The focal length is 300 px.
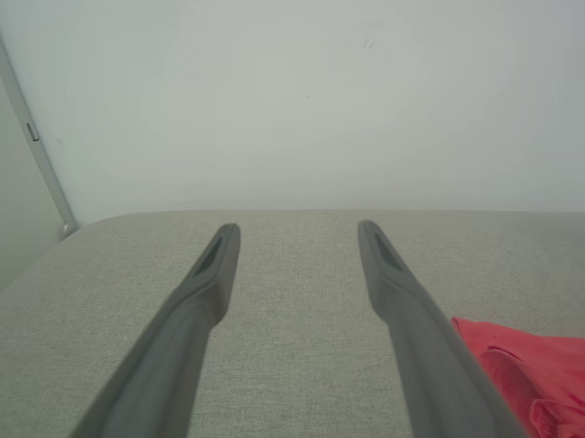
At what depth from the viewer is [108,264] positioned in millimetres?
390

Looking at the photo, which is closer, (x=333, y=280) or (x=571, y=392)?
(x=571, y=392)

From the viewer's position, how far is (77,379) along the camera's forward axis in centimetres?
25.4

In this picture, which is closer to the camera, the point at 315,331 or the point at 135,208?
the point at 315,331

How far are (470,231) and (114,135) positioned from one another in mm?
696

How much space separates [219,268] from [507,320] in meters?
0.314

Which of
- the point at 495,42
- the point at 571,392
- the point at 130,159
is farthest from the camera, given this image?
the point at 130,159

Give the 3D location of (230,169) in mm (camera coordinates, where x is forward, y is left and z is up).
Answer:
(661, 136, 109)

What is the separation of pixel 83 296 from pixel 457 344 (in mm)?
389

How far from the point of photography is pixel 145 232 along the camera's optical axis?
46.5 centimetres

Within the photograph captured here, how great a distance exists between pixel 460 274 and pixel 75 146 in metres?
0.763

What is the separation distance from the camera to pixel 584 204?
0.654 meters

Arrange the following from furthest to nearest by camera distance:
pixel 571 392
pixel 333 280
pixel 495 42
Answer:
1. pixel 495 42
2. pixel 333 280
3. pixel 571 392

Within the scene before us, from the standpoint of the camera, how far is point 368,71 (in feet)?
1.785

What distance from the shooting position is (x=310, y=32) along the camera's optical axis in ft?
1.705

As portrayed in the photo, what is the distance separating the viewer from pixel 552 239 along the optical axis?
0.396 meters

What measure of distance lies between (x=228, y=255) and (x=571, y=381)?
1.007 ft

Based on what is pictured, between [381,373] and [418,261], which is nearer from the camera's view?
[381,373]

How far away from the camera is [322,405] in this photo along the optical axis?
0.227 meters

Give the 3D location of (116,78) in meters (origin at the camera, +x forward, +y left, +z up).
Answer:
(0.577, 0.336, 0.270)

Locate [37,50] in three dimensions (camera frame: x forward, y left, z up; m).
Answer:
(0.554, 0.476, 0.314)

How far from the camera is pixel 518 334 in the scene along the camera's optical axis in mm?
263

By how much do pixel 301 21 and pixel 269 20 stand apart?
0.057 meters
